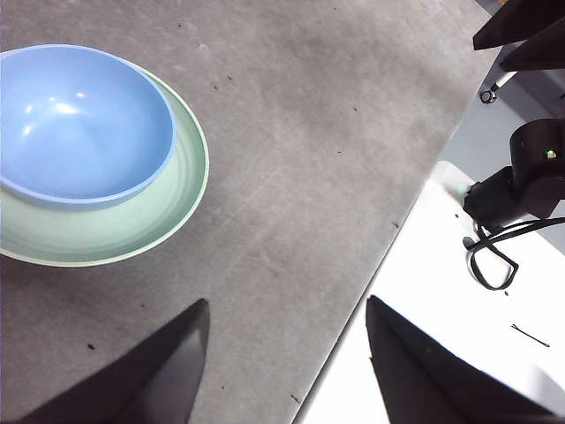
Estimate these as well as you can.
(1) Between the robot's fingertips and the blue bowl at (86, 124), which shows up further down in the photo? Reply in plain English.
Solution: In the photo, the robot's fingertips appear further down.
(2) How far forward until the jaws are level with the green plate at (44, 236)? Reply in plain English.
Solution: Depth-wise, along the approach, the green plate at (44, 236) lies in front of the fingers by 133 mm.
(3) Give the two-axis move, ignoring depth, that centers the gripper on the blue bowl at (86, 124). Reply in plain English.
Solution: The sideways and vertical offset from the gripper's axis to the blue bowl at (86, 124) is 155 mm left and 27 mm up.
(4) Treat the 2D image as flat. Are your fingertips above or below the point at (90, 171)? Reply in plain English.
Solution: In the 2D image, the fingertips are below the point at (90, 171).
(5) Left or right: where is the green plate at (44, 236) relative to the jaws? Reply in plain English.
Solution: With the gripper as reference, the green plate at (44, 236) sits to the left.
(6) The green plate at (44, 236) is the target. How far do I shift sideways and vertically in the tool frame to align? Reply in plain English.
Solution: The sideways and vertical offset from the gripper's axis to the green plate at (44, 236) is 159 mm left and 34 mm down.
